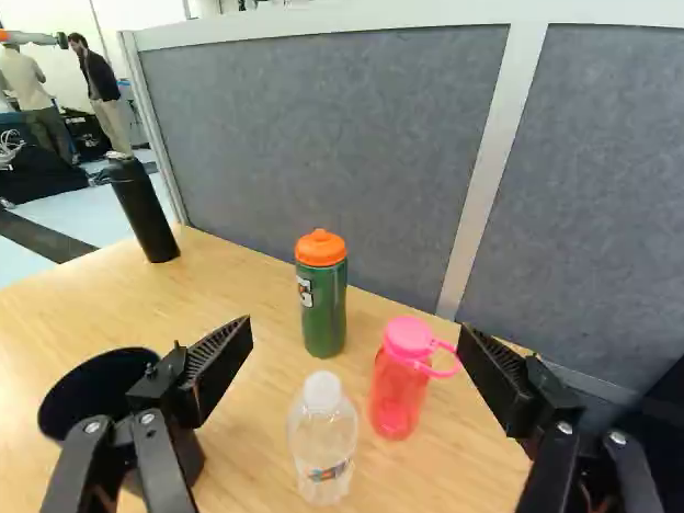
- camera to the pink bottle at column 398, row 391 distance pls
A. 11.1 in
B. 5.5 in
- A.
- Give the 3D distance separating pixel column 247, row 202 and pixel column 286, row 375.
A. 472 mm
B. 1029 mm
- A.
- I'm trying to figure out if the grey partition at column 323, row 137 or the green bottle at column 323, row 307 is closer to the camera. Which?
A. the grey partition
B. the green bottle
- B.
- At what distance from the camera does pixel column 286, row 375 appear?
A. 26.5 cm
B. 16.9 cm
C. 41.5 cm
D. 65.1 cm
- C.
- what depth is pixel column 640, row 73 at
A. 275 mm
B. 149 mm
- A.
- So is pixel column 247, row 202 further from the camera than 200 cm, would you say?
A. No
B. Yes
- A.
